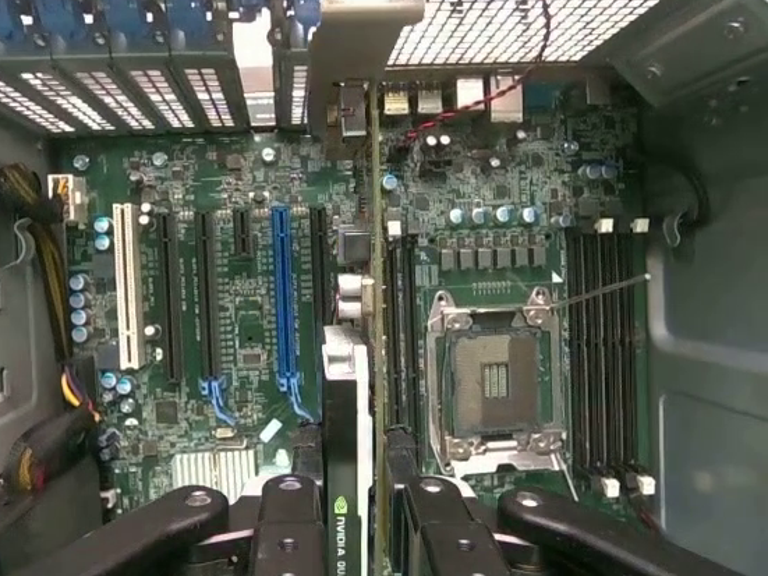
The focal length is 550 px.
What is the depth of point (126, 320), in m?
0.284
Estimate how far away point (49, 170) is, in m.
0.291
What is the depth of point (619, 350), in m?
0.310
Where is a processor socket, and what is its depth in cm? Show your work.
Position in the image: (492, 377)
Opposite edges: (490, 306), (497, 469)
Span in the image = sqrt((497 - 490)^2 + (469 - 306)^2) = 163 px
Real span ≈ 8.8 cm
Depth = focal length * real span / span in the image = 550 * 8.8 / 163 = 29.7 cm
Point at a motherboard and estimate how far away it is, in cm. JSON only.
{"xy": [225, 354], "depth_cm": 29.8}
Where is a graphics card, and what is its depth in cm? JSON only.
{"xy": [347, 410], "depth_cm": 13.3}
